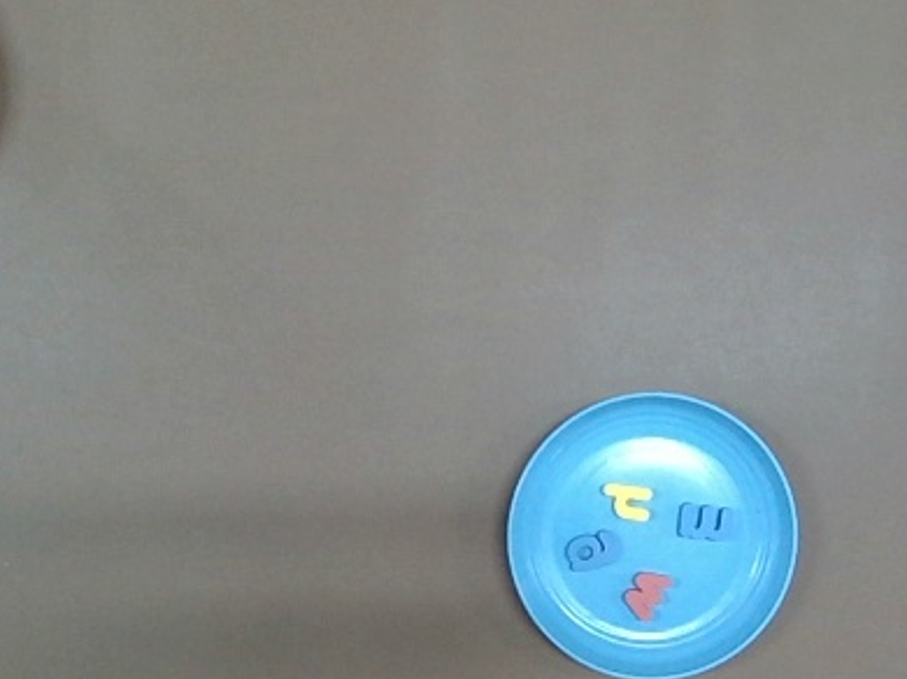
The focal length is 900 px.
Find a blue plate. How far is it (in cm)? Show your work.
Pixel: (654, 510)
Edges: (508, 537), (796, 537)
Size in pixels = 796 - 508 = 288 px
True size ≈ 19.6 cm
Depth = focal length × true size / size in pixels = 900 × 19.6 / 288 = 61.2 cm
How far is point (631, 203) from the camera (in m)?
0.62
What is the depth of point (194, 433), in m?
0.62
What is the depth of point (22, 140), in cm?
61.0
